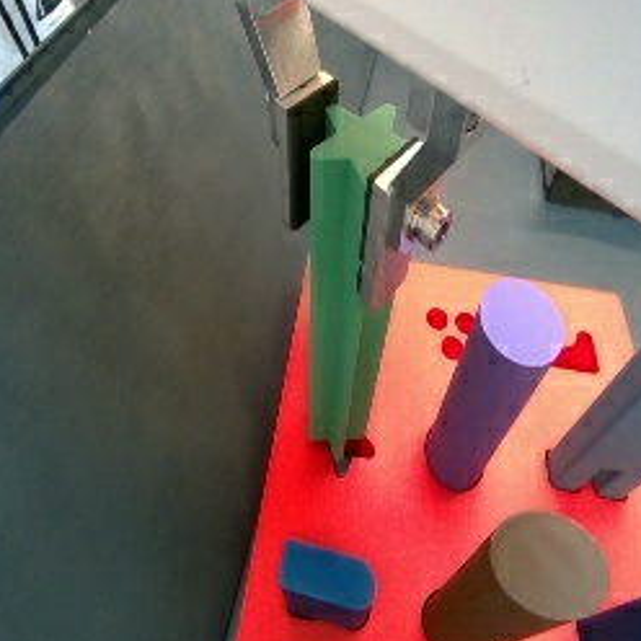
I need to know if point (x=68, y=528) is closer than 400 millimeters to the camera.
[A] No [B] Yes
B

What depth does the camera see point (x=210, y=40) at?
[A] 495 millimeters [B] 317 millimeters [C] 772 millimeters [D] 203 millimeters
B

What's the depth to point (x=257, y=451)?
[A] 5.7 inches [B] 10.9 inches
B

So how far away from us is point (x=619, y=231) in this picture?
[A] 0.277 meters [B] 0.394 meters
B

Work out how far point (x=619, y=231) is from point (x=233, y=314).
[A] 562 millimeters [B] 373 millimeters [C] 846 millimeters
B

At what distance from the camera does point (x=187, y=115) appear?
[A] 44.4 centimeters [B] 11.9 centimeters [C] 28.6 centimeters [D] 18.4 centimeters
C

